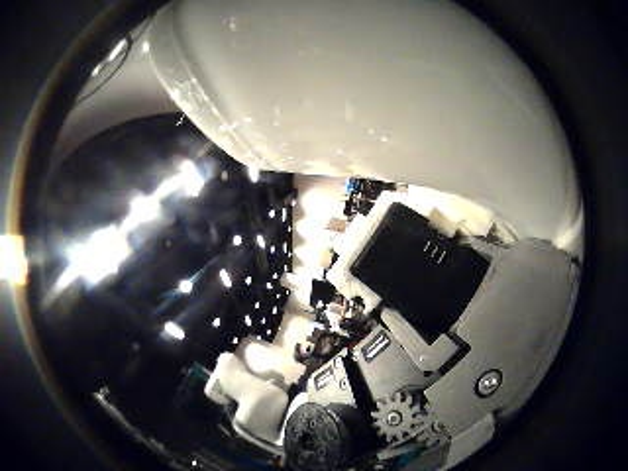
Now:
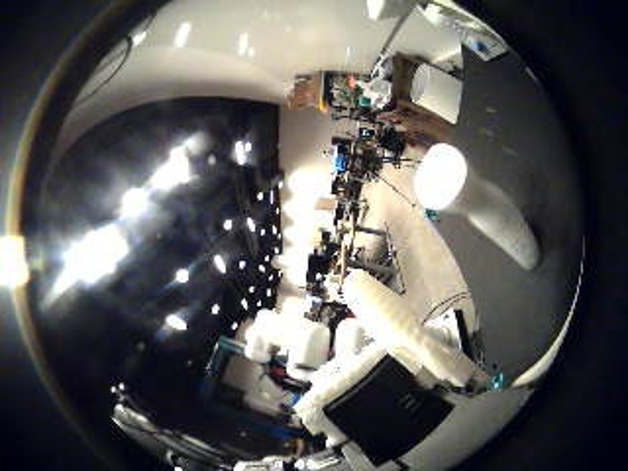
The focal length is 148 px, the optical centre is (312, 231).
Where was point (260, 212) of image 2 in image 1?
[270, 230]
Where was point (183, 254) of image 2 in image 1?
[187, 264]
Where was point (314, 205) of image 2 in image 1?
[327, 225]
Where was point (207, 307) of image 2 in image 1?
[207, 320]
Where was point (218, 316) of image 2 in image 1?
[218, 332]
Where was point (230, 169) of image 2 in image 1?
[243, 186]
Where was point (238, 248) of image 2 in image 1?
[245, 263]
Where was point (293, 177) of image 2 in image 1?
[307, 196]
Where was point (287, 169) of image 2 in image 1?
[301, 188]
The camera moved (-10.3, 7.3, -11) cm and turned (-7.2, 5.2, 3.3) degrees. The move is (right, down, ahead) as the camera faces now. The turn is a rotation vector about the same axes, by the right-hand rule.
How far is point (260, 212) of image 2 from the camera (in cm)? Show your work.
Same point in image 1: (270, 230)
Lens distortion: small
Without the rotation = (270, 230) rotated by (7.2, -5.2, -3.3) degrees = (254, 214)
Shift in x = 254 - 260 = -6 px, too small to triangulate
Estimated depth ~ 542.1 cm
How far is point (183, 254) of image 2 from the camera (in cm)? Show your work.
Same point in image 1: (187, 264)
Lens distortion: too large to triangulate
Estimated depth ~ 265.9 cm
